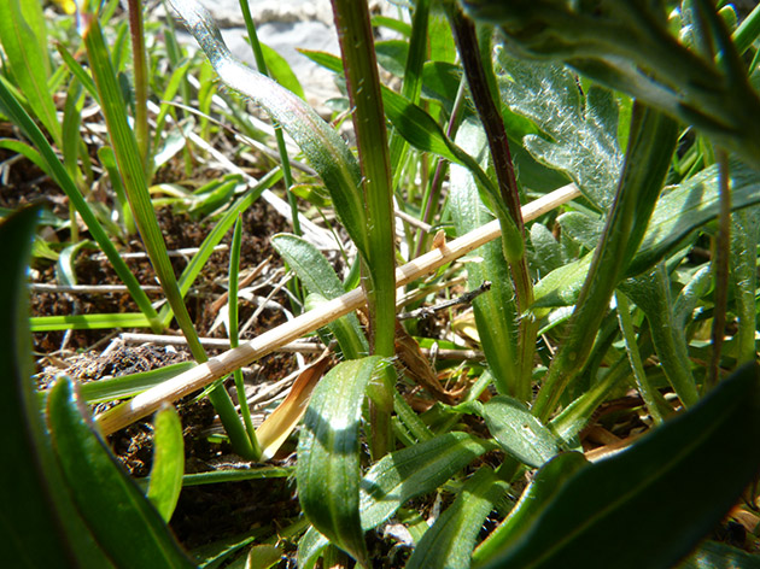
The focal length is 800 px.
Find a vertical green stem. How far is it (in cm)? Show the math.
Pixel: (719, 271)
Edges: (712, 387), (724, 151)
Span in pixels = √((724 − 712)² + (387 − 151)²) = 236 px
True span ≈ 4.6 cm
Depth = focal length × true span ÷ span in pixels = 800 × 4.6 ÷ 236 = 15.6 cm
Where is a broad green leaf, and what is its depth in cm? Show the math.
Pixel: (487, 269)
Edges: (461, 127), (512, 394)
Span in pixels = √((512 − 461)² + (394 − 127)²) = 272 px
True span ≈ 7.6 cm
Depth = focal length × true span ÷ span in pixels = 800 × 7.6 ÷ 272 = 22.4 cm
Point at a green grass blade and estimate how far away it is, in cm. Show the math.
Pixel: (135, 179)
Edges: (92, 17), (198, 359)
Span in pixels = √((198 − 92)² + (359 − 17)²) = 358 px
True span ≈ 9.1 cm
Depth = focal length × true span ÷ span in pixels = 800 × 9.1 ÷ 358 = 20.3 cm
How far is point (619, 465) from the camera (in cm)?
13.3
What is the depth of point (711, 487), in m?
0.126
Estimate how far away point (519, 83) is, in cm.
20.4
